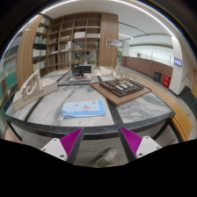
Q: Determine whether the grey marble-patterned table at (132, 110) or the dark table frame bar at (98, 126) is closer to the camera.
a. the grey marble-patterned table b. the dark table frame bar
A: b.
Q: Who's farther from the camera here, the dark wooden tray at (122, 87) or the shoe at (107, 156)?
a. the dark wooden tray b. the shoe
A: a.
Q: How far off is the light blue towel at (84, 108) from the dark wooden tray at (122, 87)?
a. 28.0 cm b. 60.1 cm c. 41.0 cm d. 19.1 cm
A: c.
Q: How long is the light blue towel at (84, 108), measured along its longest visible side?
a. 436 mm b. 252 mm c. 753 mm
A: b.
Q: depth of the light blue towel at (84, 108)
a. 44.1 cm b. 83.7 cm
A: a.
